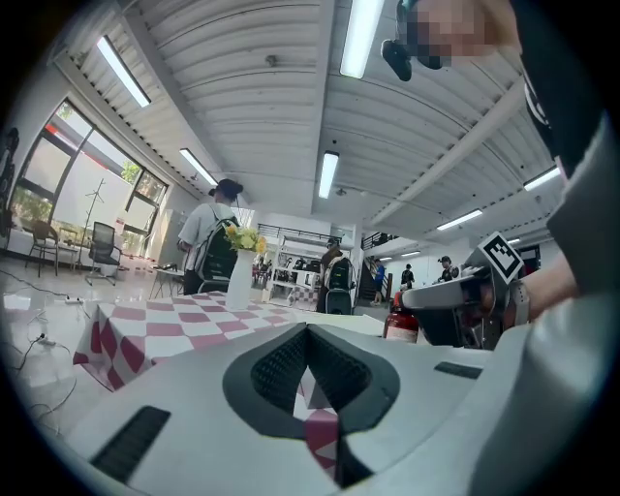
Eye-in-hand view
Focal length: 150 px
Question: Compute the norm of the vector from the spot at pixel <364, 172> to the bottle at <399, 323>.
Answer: Roughly 2.92m.

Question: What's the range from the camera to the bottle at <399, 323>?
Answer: It's roughly 0.15m from the lens.

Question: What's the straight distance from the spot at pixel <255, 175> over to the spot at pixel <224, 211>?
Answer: That's roughly 2.66m.

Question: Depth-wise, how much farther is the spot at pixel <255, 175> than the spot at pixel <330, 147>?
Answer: 1.03m behind.

